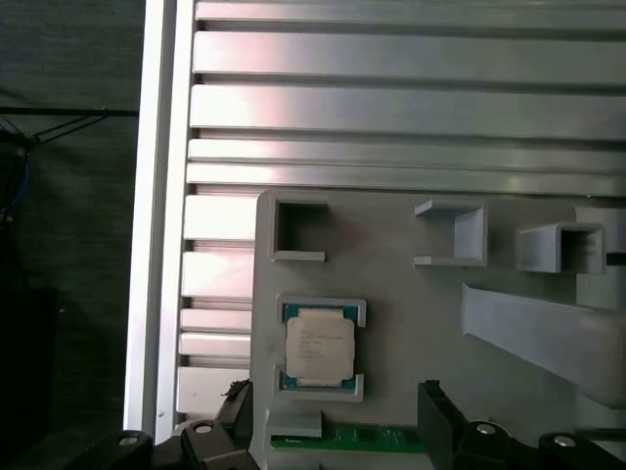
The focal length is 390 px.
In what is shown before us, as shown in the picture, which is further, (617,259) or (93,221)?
(93,221)

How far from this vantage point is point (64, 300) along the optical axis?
3.657ft

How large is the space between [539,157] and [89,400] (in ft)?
4.13

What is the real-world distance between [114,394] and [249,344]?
104.9cm

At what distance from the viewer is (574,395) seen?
256mm

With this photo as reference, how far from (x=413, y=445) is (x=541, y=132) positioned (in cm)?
22.7

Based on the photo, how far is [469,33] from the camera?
275mm

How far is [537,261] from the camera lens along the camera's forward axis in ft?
0.78

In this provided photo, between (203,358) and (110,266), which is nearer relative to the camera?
(203,358)

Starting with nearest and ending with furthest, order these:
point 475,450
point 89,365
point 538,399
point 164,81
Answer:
point 475,450 < point 538,399 < point 164,81 < point 89,365

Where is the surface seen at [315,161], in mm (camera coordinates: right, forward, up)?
(3, 274, 55)

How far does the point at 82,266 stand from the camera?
1.12 m

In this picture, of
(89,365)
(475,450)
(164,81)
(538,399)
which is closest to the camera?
(475,450)

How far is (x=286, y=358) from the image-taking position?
24.5 cm

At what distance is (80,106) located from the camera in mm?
1161

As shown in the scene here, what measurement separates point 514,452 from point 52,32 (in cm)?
153.3

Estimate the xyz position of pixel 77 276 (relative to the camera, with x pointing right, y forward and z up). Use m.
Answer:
(-0.678, 1.119, -0.109)

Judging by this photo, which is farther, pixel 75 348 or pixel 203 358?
pixel 75 348

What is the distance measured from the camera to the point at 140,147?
27.5cm

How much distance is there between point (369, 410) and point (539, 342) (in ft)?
0.41

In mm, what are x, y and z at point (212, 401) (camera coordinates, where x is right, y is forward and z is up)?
(-68, 265, -112)

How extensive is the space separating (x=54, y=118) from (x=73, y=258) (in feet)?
1.29

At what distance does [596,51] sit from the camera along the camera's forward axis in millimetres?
272
